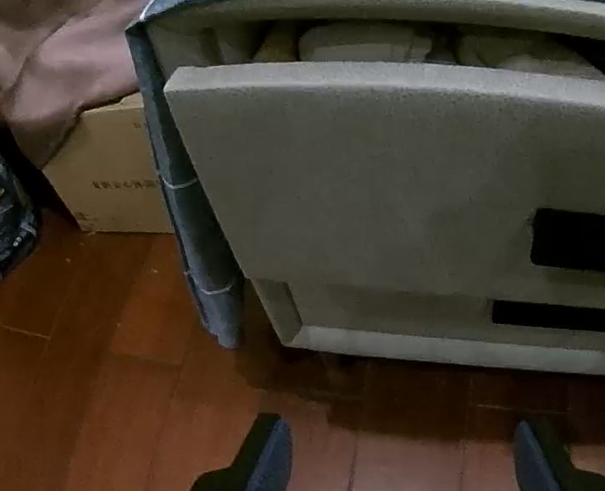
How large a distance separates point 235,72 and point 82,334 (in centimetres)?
58.4

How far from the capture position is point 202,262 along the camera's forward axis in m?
0.392

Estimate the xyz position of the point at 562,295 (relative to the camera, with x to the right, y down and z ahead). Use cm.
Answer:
(14.7, 2.8, 26.8)

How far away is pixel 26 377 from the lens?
66.2 centimetres

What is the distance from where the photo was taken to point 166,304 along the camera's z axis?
2.249 ft

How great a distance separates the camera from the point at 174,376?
0.619m

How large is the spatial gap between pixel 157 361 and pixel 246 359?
0.402 feet

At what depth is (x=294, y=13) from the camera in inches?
8.43

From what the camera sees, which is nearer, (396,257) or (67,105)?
(396,257)

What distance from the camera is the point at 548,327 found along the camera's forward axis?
37.5 cm

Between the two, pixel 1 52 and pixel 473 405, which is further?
pixel 1 52

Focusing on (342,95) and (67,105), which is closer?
(342,95)

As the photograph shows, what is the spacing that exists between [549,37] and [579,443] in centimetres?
43.2

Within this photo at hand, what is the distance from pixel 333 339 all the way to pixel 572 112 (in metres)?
0.341

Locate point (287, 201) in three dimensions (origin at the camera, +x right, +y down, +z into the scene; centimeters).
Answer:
(-0.8, -2.2, 26.1)

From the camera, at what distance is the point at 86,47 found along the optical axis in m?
0.597

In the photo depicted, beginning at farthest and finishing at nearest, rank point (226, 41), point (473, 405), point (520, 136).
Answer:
1. point (473, 405)
2. point (226, 41)
3. point (520, 136)

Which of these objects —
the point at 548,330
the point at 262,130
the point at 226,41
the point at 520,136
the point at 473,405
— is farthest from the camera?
the point at 473,405

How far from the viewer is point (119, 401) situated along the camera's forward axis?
61.2 centimetres

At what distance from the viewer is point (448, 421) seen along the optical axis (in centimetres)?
52.3

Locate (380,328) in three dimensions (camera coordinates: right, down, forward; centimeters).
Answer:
(6.8, 7.3, 45.2)

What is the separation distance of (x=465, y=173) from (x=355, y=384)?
40.0 cm

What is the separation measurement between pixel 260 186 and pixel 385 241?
0.071 m
